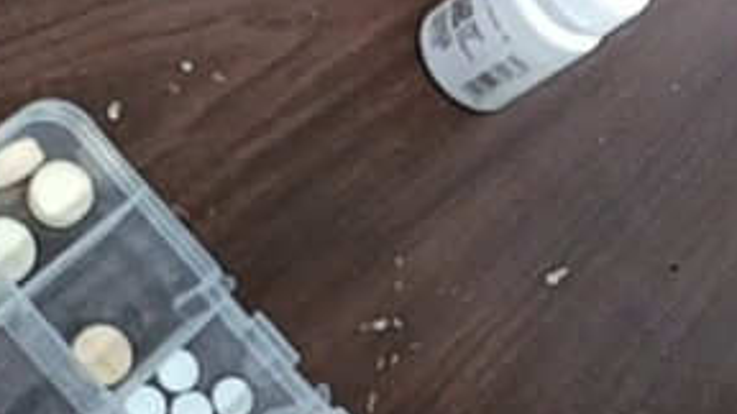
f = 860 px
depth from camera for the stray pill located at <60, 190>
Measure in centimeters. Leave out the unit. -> 16.3
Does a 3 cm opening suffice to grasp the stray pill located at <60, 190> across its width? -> yes
